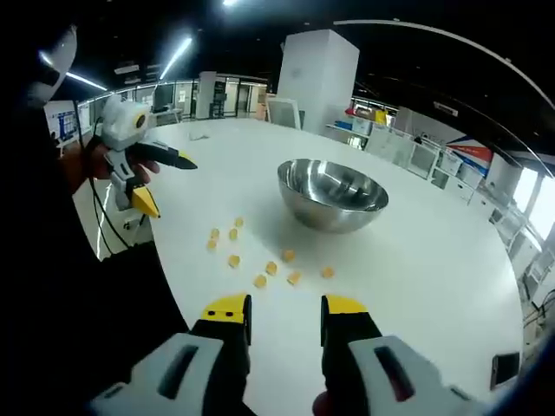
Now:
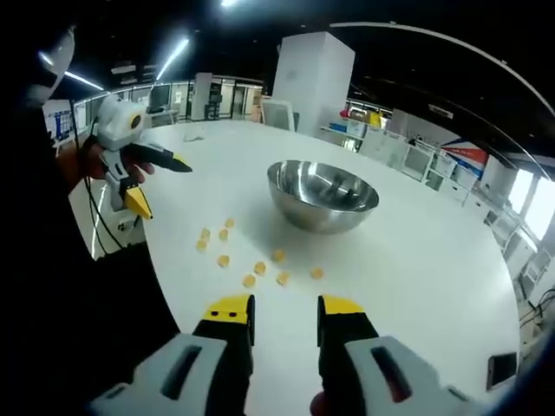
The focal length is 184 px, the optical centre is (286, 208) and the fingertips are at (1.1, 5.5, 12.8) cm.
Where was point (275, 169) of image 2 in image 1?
[285, 168]
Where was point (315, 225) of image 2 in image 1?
[325, 225]
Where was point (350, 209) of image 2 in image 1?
[360, 208]
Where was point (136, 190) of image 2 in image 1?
[143, 189]
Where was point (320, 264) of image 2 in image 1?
[331, 263]
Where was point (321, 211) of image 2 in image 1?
[331, 210]
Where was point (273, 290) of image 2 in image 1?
[284, 290]
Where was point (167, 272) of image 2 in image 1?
[176, 272]
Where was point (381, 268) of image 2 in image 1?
[390, 267]
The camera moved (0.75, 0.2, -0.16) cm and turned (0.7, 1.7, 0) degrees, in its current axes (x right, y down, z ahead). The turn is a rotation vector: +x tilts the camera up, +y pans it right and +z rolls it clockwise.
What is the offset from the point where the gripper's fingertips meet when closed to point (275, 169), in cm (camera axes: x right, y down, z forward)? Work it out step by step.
Same point in image 1: (285, 168)
Lens distortion: small
Without the rotation = (285, 168) rotated by (-0.7, -1.7, 0) degrees = (280, 170)
Shift in x = 280 - 275 = 5 px, too small to triangulate
Depth by eye ≈ 33.2 cm
Right of the camera ≈ -2.0 cm
Down from the camera ≈ -7.3 cm
From the fingertips = (right, down, depth) - fingertips = (-2.0, -7.3, 33.2) - (1.1, 5.5, 12.8) = (-3.1, -12.8, 20.4) cm
Between the fingers? no
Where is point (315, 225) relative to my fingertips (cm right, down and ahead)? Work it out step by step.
Same point in image 1: (325, 225)
Lens distortion: small
Without the rotation = (325, 225) rotated by (-0.7, -1.7, 0) degrees = (319, 227)
Shift in x = 319 - 315 = 4 px, too small to triangulate
Depth by eye ≈ 25.7 cm
Right of the camera = (x - centre x) × depth / focal length = (315 - 286) × 25.7 / 184 = 4.1 cm
Down from the camera = (y - centre y) × depth / focal length = (225 - 208) × 25.7 / 184 = 2.4 cm
From the fingertips = (right, down, depth) - fingertips = (4.1, 2.4, 25.7) - (1.1, 5.5, 12.8) = (3.0, -3.1, 12.9) cm
Between the fingers? no
